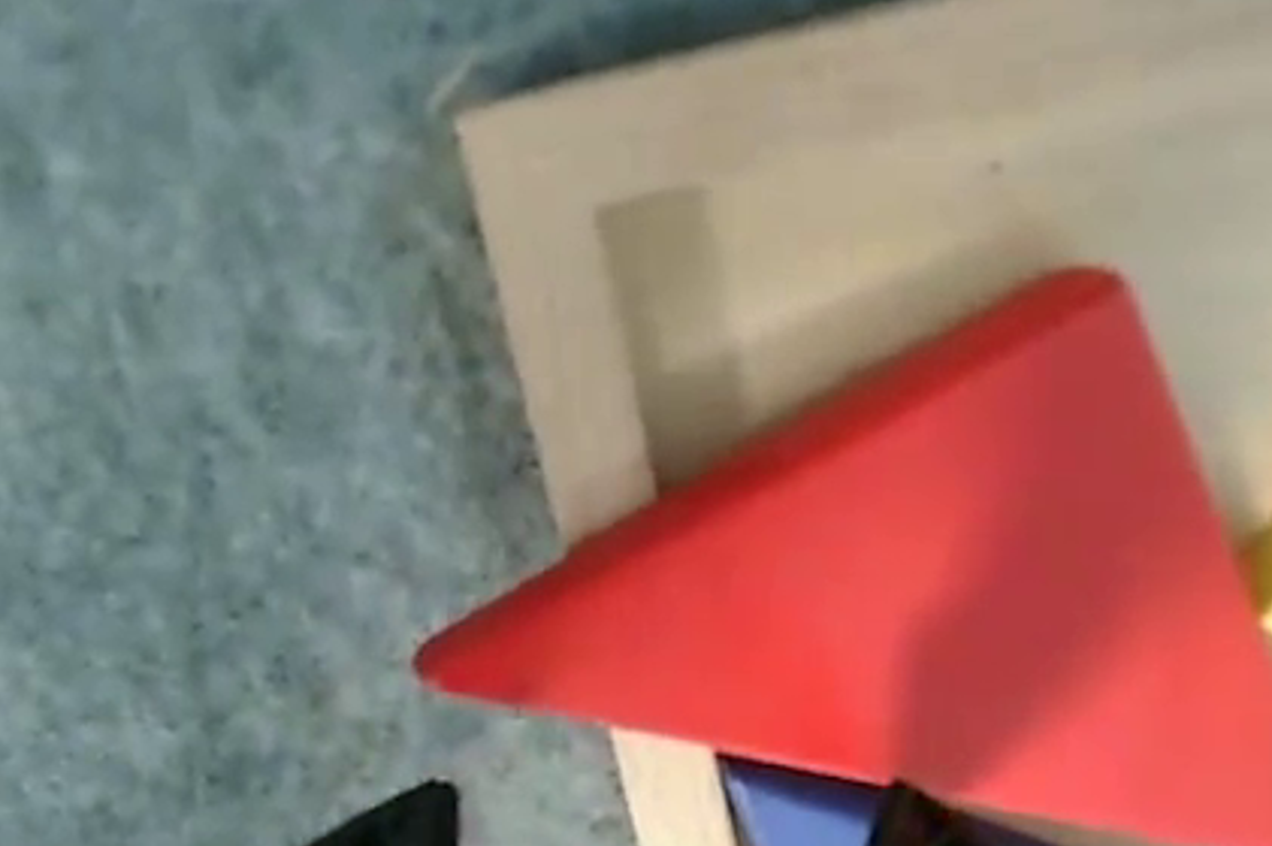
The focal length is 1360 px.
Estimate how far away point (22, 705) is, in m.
0.14
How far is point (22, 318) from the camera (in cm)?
12.6
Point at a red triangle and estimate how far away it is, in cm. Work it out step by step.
Position in the image: (959, 584)
Opposite edges: (878, 781), (963, 324)
Apparent size = √((963 - 878)² + (781 - 324)²) = 465 px
True size ≈ 4.2 cm
Depth = focal length · true size / apparent size = 1360 · 4.2 / 465 = 12.3 cm
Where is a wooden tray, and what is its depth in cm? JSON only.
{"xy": [1234, 116], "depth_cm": 11.4}
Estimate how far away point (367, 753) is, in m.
0.14
